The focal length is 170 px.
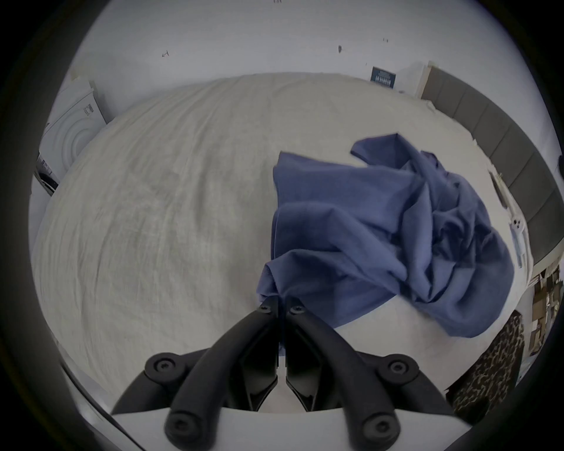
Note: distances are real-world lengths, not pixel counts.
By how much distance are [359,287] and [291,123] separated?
0.267m

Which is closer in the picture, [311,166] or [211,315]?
[211,315]

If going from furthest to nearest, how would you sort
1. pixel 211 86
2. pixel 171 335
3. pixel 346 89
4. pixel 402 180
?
pixel 211 86, pixel 346 89, pixel 402 180, pixel 171 335

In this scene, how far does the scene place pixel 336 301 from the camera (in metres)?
0.125

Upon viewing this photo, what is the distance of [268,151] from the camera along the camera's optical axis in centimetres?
21.1

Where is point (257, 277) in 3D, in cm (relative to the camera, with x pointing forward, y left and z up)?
(13.4, 2.1, -4.3)

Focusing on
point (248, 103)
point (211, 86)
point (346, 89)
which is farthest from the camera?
point (211, 86)

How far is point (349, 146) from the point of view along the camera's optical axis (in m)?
0.225

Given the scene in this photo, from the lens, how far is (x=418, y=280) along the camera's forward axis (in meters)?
0.116

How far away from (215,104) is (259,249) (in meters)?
0.398

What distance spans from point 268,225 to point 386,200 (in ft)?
0.427

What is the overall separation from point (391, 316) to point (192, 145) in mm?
344

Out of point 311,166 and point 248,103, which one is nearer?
point 311,166

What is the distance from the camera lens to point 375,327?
115mm

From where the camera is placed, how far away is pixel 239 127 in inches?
9.65

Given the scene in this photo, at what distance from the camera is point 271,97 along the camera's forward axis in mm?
330

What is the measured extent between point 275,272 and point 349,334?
0.084 meters

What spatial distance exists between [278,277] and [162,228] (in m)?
0.138

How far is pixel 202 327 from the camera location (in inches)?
4.36

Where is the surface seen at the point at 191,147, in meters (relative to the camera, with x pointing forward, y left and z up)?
(0.222, 0.145, 0.126)

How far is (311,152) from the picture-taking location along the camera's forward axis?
0.213 meters

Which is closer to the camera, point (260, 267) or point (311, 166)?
point (260, 267)

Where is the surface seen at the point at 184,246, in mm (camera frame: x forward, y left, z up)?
(145, 97, -20)
